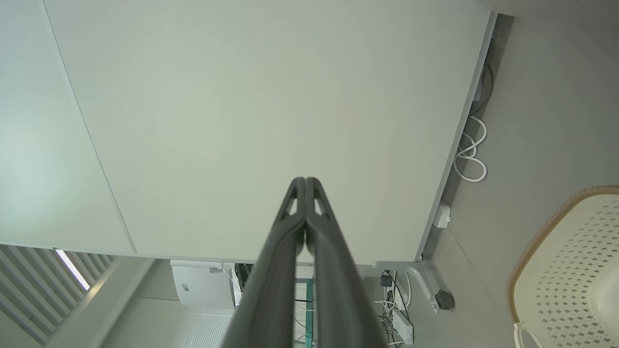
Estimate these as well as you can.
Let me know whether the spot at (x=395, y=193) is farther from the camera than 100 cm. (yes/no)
No.
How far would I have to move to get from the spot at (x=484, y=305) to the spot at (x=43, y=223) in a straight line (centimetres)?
Approximately 165 cm.
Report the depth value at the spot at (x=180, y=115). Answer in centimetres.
Approximately 69 cm.
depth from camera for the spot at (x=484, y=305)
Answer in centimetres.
Approximately 66 cm.
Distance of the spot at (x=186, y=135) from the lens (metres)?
Approximately 0.72 m.
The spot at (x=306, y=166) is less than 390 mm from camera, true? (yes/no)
No.
